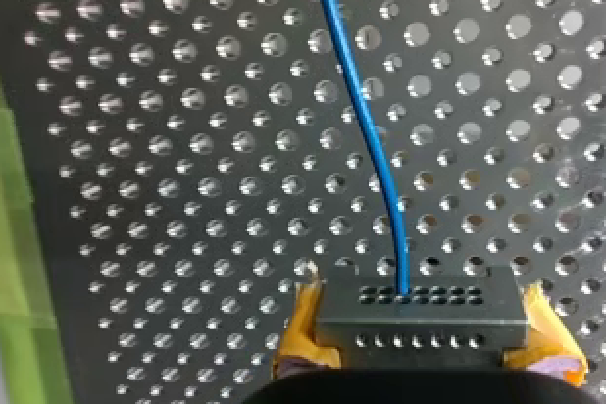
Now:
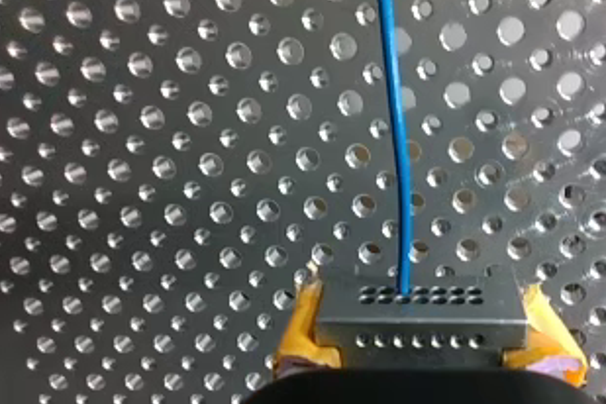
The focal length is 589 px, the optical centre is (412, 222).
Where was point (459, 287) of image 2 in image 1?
on the gripper
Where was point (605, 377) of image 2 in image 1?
out of view
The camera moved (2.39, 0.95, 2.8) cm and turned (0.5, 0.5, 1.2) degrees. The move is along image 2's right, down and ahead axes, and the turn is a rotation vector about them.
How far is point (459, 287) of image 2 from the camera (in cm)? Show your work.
In image 1: it moves with the camera, so can't triangulate
Estimated depth ≈ 12.3 cm
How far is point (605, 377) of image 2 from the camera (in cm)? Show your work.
In image 1: out of view, so can't triangulate
Estimated depth ≈ 24.5 cm
